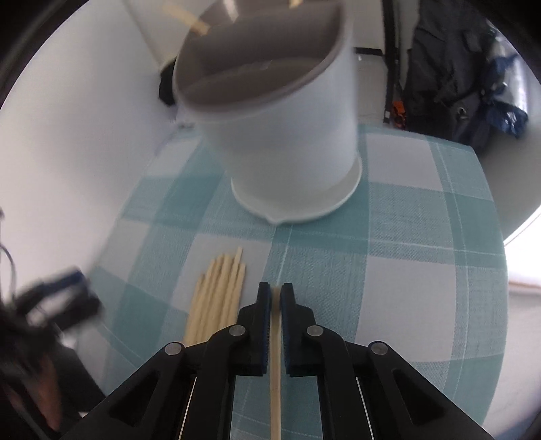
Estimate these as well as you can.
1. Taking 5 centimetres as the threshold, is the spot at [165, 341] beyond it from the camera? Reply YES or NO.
YES
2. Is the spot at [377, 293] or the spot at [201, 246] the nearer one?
the spot at [377, 293]
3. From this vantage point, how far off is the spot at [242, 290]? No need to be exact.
15 centimetres
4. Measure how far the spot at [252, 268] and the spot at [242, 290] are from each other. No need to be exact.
2 centimetres
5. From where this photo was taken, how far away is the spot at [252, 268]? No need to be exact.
15 centimetres
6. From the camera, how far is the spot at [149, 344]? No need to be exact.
14 centimetres
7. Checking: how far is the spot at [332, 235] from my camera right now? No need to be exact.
15 centimetres
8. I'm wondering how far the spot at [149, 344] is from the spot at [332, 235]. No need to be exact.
18 centimetres
